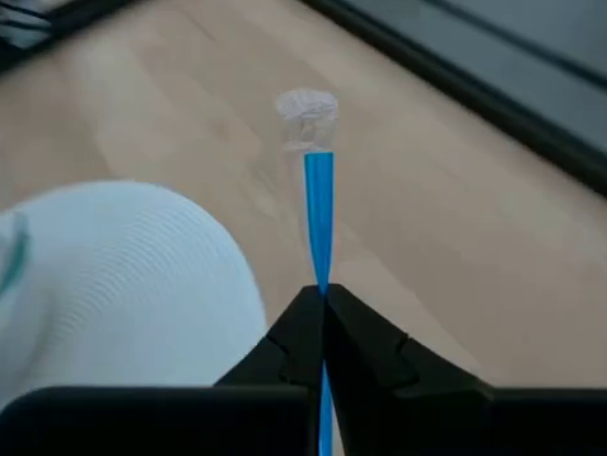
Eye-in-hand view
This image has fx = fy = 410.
Q: Camera-to-point at (132, 61) range?
Options: 214 mm | 489 mm | 323 mm | 738 mm
A: 489 mm
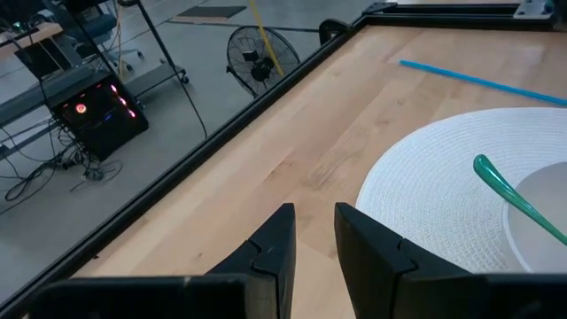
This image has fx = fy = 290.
Q: Camera-to-point at (391, 189) range?
Options: 178 mm | 323 mm
A: 323 mm
